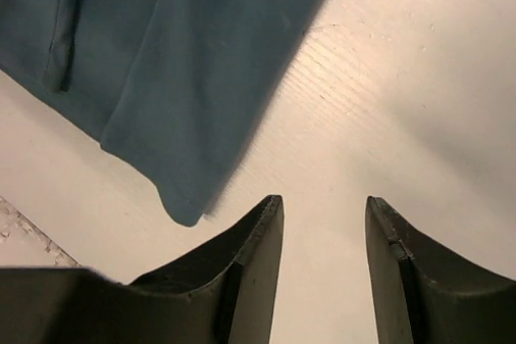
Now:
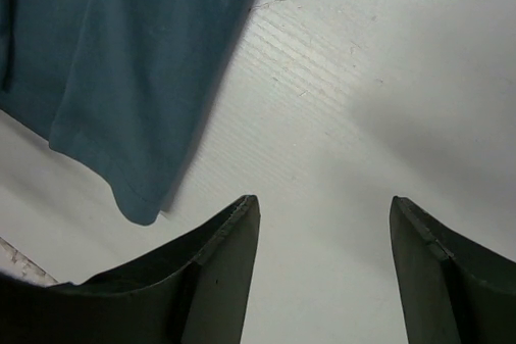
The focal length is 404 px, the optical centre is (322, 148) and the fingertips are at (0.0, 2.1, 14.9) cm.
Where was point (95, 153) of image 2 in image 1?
[144, 156]
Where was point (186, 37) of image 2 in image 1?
[244, 53]
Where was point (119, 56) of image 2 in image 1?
[178, 67]
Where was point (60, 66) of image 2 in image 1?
[118, 73]
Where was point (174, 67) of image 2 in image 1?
[230, 81]
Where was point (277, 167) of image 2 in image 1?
[315, 178]
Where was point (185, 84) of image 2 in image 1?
[238, 97]
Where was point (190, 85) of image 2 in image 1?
[243, 98]
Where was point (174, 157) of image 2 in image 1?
[222, 164]
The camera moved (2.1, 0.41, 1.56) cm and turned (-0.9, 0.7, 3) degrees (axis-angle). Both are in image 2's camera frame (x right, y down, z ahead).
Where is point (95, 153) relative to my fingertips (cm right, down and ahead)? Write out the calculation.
Match in image 1: (144, 156)
Lens distortion: small
Corrected for the turn = (144, 156) rotated by (0.9, -0.7, -3) degrees = (139, 159)
Disparity in x = 139 - 95 = 44 px
Pixels from centre = 139 - 322 = -183 px
Depth = (focal length · move right - pixels from centre · move ahead) / disparity = (404 · 2.1 - (-183) · 1.56) / 44 = (848.4 - (-285.48)) / 44 = 1133.88 / 44 = 25.8 cm
Right of the camera ≈ -14.7 cm
Down from the camera ≈ 0.3 cm
From the fingertips = (right, down, depth) - fingertips = (-14.7, 0.3, 25.8) - (0.0, 2.1, 14.9) = (-14.7, -1.8, 10.9) cm
Would closing now pinch that exact spot? no
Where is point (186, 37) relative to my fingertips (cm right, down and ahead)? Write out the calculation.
Match in image 1: (244, 53)
Lens distortion: small
Corrected for the turn = (244, 53) rotated by (0.9, -0.7, -3) degrees = (233, 50)
Disparity in x = 233 - 186 = 47 px
Pixels from centre = 233 - 322 = -89 px
Depth = (focal length · move right - pixels from centre · move ahead) / disparity = (404 · 2.1 - (-89) · 1.56) / 47 = (848.4 - (-138.84)) / 47 = 987.24 / 47 = 21.0 cm
Right of the camera = (x - centre x) · depth / focal length = (186 - 322) · 21.0 / 404 = -7.1 cm
Down from the camera = (y - centre y) · depth / focal length = (37 - 148) · 21.0 / 404 = -5.8 cm
From the fingertips = (right, down, depth) - fingertips = (-7.1, -5.8, 21.0) - (0.0, 2.1, 14.9) = (-7.1, -7.9, 6.1) cm
Would closing now pinch that exact spot? no
